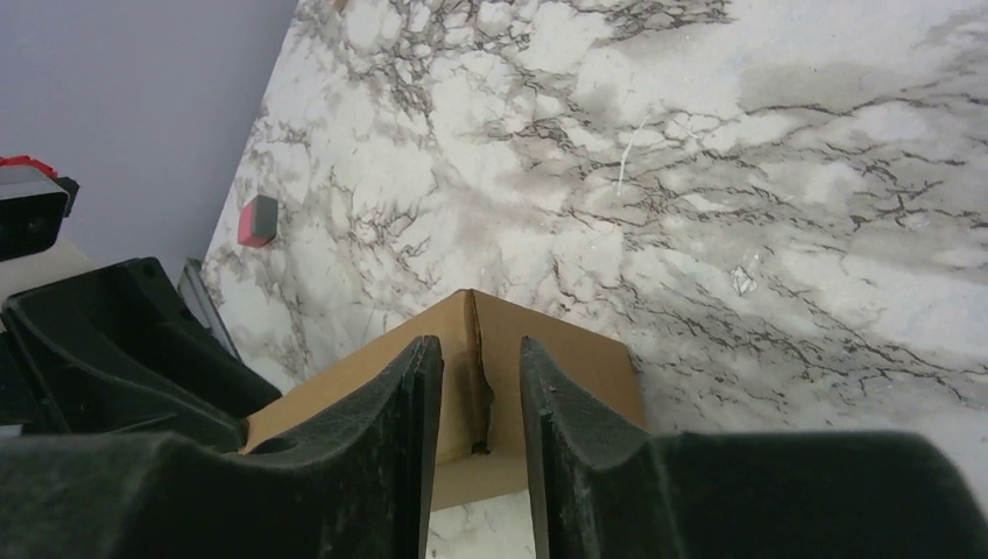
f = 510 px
Is 550 mm more than the distance from the fingertips to the pink eraser?
Yes
Can you tell me the distance from the gripper's fingers to the box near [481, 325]? I need it in mm. Tell me briefly.
The box sits 11 mm from the gripper's fingertips.
